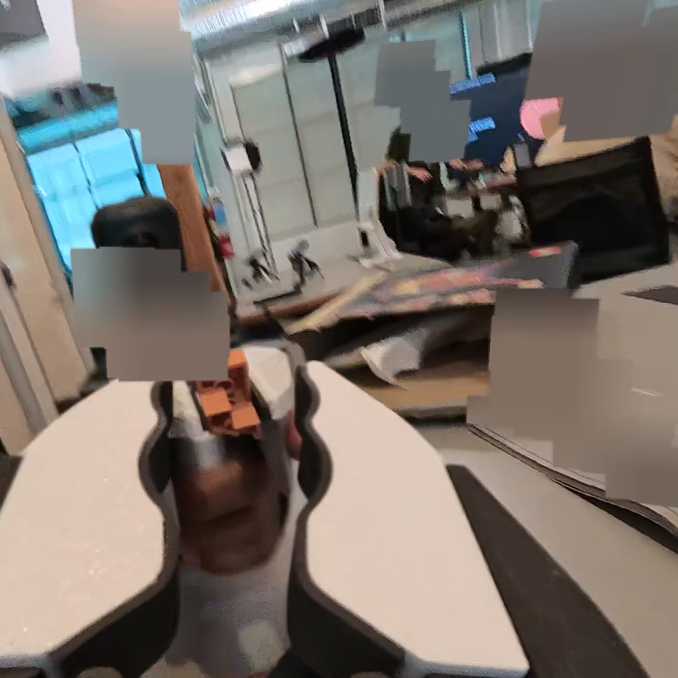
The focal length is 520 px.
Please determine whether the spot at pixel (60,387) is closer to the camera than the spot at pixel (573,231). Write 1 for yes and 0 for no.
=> 0
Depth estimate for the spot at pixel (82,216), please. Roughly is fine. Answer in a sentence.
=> Relative to the camera, the spot at pixel (82,216) sits at a depth of 178 in.
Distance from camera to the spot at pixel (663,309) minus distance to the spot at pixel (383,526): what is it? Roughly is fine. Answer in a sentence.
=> The depth gap between the spot at pixel (383,526) and the farther spot at pixel (663,309) is 22 in.
